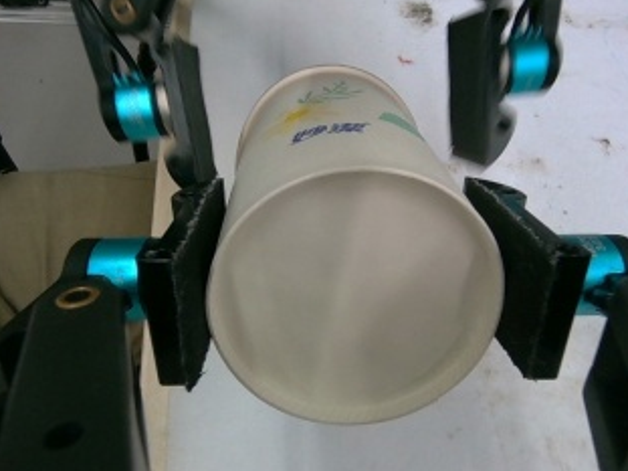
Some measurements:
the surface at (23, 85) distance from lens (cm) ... 110.8
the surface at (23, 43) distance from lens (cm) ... 117.9
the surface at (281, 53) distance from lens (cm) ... 30.0
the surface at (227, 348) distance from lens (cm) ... 8.2
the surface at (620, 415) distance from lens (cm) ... 6.7
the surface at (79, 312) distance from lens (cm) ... 6.4
